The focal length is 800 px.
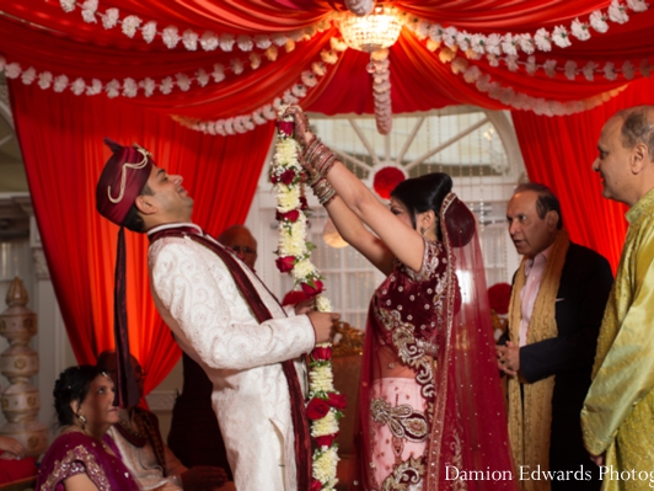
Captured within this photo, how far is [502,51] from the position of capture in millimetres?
3485

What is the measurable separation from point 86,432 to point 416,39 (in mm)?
2374

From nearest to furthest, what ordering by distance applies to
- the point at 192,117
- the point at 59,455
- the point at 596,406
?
the point at 596,406 < the point at 59,455 < the point at 192,117

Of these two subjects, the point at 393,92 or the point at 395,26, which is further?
the point at 393,92

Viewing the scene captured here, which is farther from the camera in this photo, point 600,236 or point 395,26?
point 600,236

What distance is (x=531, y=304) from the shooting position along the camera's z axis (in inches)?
139

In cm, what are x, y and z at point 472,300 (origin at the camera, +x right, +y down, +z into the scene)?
(51, 19, 278)

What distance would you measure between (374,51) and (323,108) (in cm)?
107

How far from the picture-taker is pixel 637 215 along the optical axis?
7.75 ft

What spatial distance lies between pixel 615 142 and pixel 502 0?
1.13 meters

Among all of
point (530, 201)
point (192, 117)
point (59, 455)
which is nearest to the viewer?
point (59, 455)

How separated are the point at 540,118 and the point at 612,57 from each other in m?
1.18

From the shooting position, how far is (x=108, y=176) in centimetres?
268

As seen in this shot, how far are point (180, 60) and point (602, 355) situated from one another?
8.26 ft

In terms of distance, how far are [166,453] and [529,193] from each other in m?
1.98

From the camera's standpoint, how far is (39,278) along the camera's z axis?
623cm

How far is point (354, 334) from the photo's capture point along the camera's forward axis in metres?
5.31

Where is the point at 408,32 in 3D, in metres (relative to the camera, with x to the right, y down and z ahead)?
(0.40, -1.04, 3.93)

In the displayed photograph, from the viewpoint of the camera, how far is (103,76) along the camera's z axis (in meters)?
3.93

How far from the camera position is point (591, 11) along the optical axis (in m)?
3.21

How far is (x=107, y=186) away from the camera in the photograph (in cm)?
267

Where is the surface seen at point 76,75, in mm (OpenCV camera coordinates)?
(-1203, -816, 3880)

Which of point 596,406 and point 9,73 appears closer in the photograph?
point 596,406
